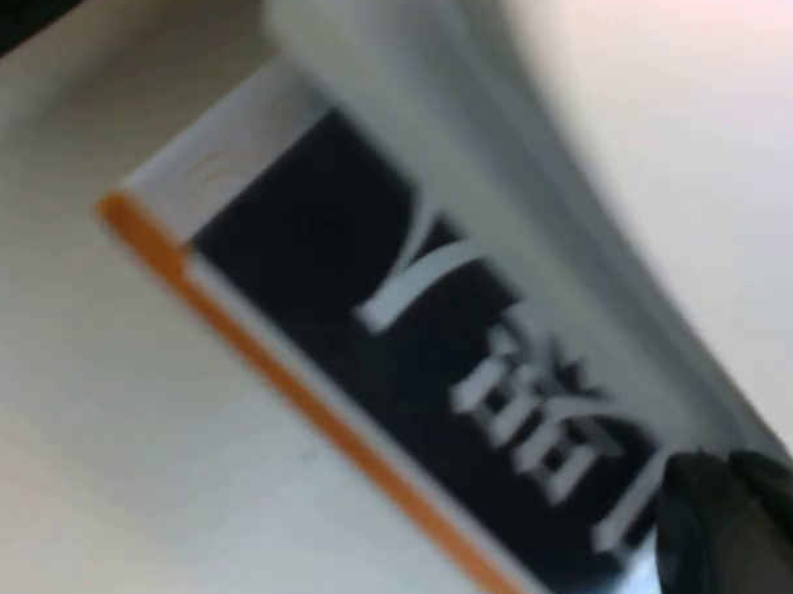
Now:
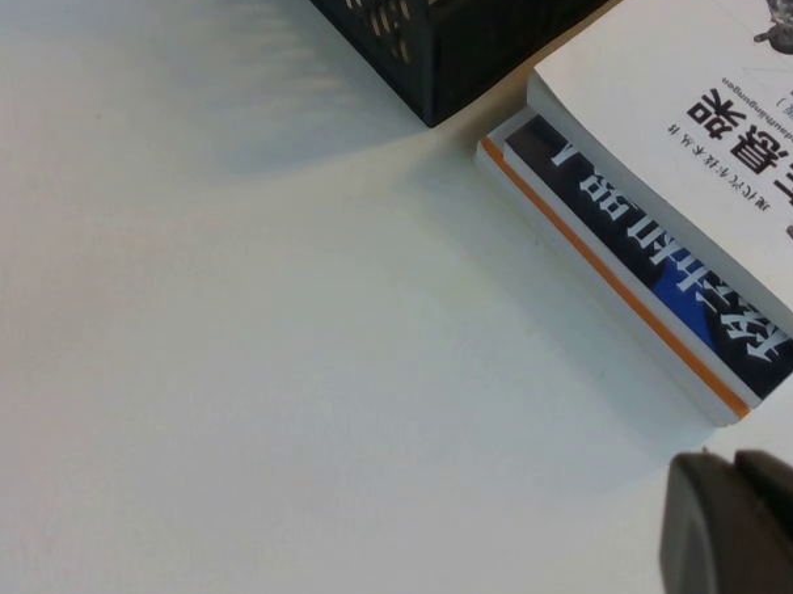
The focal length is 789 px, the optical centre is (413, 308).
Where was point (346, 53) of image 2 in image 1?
out of view
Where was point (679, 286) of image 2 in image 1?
out of view
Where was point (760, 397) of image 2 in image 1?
out of view
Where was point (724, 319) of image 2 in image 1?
out of view
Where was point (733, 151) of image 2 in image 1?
out of view
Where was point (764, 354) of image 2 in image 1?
out of view
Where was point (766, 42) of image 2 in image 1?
out of view
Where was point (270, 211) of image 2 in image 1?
out of view
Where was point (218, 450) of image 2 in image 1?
out of view
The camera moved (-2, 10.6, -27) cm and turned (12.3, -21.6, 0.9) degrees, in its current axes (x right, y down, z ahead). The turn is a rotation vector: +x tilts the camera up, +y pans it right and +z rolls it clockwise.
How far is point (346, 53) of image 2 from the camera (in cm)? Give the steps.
Match in image 1: out of view, so can't triangulate
Estimated depth ≈ 47.7 cm
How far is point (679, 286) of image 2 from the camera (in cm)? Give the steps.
Match in image 1: out of view, so can't triangulate
Estimated depth ≈ 37.9 cm
